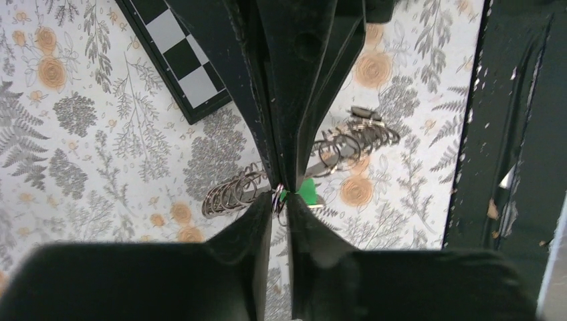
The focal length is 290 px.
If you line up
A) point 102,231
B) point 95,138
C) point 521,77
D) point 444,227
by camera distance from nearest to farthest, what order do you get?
point 521,77 → point 444,227 → point 95,138 → point 102,231

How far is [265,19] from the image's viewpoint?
2.87 inches

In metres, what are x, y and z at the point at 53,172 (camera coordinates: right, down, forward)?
(-0.334, 0.012, 0.409)

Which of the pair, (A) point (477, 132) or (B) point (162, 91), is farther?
(B) point (162, 91)

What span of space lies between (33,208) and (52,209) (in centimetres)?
3.1

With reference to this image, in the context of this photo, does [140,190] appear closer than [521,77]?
No

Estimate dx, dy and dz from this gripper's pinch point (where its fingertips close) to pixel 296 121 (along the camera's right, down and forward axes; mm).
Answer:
(6, -34, -48)

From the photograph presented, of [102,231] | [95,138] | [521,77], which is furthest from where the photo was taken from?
[102,231]

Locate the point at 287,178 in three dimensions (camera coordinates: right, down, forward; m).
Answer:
(0.001, 0.007, 0.126)

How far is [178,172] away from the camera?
38.6cm

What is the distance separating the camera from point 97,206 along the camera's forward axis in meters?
0.413

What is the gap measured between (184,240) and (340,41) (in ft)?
1.226

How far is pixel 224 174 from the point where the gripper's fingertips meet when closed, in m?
0.242

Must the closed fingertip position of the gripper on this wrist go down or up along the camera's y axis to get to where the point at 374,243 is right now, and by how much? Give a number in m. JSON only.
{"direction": "down", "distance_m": 0.086}

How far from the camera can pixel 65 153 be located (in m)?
0.401

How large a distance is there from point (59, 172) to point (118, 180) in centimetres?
9.3

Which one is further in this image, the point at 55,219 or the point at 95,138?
the point at 55,219

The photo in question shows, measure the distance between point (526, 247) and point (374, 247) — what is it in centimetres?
18.0

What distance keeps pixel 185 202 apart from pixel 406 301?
0.395 metres

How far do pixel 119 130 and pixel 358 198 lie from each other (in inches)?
12.92

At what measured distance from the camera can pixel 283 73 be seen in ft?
0.280

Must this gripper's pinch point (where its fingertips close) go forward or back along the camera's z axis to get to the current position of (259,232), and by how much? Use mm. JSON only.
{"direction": "back", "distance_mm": 57}

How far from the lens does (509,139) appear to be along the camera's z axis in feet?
1.069

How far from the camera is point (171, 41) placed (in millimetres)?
329

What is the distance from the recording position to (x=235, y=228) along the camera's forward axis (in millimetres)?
94

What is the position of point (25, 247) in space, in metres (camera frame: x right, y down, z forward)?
(-0.406, 0.132, 0.445)

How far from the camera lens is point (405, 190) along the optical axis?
355 millimetres
